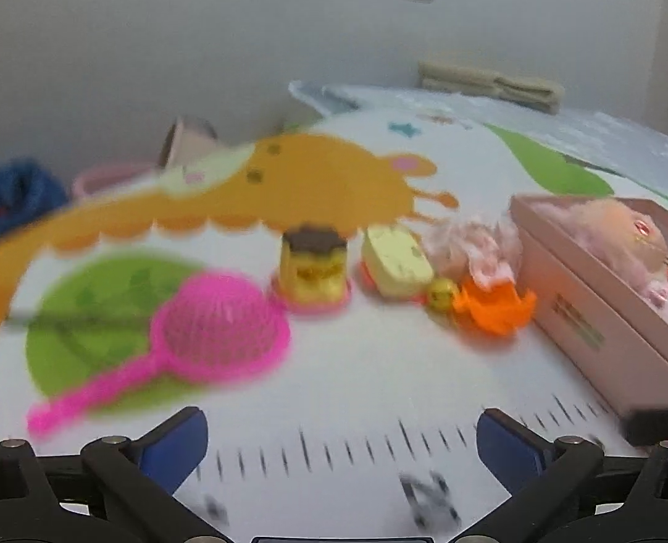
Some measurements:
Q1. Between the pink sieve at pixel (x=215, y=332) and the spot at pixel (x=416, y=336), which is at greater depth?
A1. It would be the spot at pixel (x=416, y=336).

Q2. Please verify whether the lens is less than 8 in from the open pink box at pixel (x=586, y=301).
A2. No.

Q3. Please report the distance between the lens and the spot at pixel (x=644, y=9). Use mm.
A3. It's 1281 mm away.

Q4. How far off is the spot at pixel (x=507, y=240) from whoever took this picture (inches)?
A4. The camera is 12.0 in from the spot at pixel (x=507, y=240).

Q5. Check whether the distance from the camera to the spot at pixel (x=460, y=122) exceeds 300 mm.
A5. Yes.

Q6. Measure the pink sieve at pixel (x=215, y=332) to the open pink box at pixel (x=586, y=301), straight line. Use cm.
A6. Around 21.7 cm, point to point.

